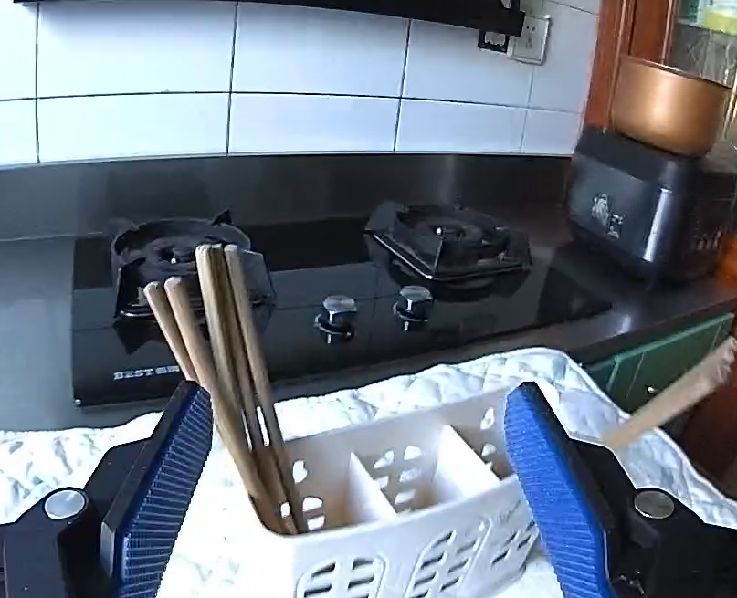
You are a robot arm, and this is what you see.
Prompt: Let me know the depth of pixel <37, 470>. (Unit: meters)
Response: 0.384

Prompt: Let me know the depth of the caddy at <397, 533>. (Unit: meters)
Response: 0.242

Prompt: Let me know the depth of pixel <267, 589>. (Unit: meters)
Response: 0.245

